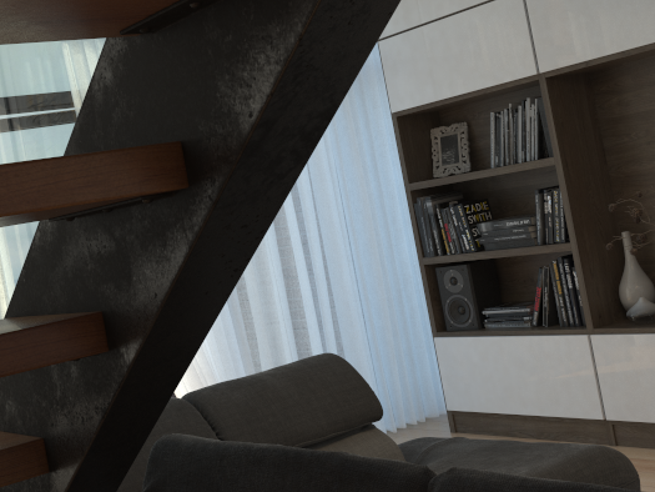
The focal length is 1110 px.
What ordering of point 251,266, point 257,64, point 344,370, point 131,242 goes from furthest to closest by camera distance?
1. point 251,266
2. point 344,370
3. point 131,242
4. point 257,64

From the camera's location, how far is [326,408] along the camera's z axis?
147 inches

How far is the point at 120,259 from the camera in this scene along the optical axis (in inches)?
51.2

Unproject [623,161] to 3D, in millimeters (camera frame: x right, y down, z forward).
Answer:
(1346, -389, 5177)

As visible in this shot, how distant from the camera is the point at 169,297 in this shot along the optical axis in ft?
4.05

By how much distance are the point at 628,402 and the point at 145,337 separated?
404 cm

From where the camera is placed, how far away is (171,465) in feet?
5.52

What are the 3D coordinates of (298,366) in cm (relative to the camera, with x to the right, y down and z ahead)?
(-10, 42, 388)

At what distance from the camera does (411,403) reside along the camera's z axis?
6154 millimetres

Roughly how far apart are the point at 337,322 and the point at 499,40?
176 centimetres

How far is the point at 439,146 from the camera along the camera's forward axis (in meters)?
5.91

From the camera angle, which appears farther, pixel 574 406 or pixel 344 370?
pixel 574 406

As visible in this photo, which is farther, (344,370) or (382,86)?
(382,86)

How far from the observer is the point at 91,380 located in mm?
1412

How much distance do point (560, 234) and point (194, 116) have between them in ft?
13.8

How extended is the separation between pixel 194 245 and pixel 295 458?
0.41 metres

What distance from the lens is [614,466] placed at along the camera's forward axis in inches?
137

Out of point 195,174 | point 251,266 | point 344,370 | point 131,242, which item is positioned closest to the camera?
point 195,174

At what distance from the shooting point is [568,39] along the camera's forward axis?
192 inches

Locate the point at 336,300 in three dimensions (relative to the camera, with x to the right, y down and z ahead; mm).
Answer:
(43, 289, 5985)

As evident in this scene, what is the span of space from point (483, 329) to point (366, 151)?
122 cm

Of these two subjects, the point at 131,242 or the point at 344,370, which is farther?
the point at 344,370

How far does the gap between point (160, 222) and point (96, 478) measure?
0.51 m
